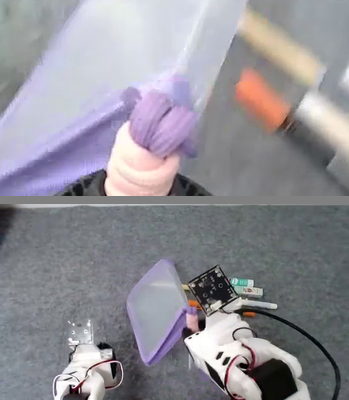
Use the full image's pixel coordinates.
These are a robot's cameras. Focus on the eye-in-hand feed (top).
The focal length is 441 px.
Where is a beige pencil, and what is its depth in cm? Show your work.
Location: (276, 43)
Opposite edges: (270, 61), (290, 35)
Apparent size = √((290 − 270)² + (61 − 35)²) = 33 px
Real size ≈ 2.5 cm
Depth = focal length × real size / apparent size = 441 × 2.5 / 33 = 33.4 cm
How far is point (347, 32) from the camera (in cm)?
32.4
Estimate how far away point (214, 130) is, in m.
0.303
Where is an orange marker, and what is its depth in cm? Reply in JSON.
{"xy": [305, 136], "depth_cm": 30.2}
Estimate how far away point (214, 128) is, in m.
0.303
